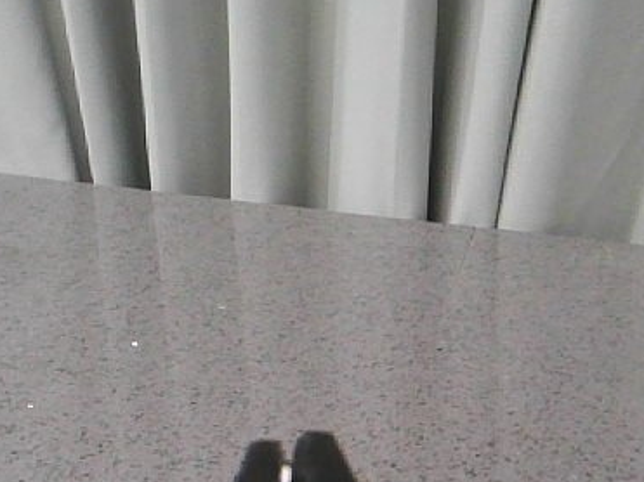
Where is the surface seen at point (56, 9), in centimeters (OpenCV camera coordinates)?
(-25.3, -22.0, 81.7)

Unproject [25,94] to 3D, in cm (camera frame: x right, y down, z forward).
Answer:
(-28.9, -14.2, 83.0)

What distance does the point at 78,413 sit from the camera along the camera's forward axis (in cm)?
49.2

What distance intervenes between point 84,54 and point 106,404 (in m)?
0.416

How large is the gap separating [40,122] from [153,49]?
0.149 metres

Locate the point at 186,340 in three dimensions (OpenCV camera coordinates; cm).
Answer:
(-9.1, 6.7, 56.8)

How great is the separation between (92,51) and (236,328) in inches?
14.14

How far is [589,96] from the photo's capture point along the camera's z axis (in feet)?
2.253

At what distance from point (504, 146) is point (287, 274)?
0.702ft

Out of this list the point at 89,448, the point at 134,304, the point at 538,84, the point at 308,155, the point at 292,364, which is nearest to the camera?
the point at 89,448

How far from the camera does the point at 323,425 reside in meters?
0.484

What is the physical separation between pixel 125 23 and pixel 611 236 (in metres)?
0.485

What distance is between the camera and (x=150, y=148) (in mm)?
831

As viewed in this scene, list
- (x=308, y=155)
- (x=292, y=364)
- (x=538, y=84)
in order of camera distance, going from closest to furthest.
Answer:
(x=292, y=364) < (x=538, y=84) < (x=308, y=155)

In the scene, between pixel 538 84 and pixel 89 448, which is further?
pixel 538 84

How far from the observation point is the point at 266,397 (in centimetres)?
50.8

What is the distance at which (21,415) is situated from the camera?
490 mm

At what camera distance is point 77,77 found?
2.667 ft

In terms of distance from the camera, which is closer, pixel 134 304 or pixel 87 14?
pixel 134 304

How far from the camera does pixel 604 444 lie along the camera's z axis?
471mm

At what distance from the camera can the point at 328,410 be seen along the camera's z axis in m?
0.497

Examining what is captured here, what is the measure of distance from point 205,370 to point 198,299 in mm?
96

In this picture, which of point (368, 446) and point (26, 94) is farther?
point (26, 94)
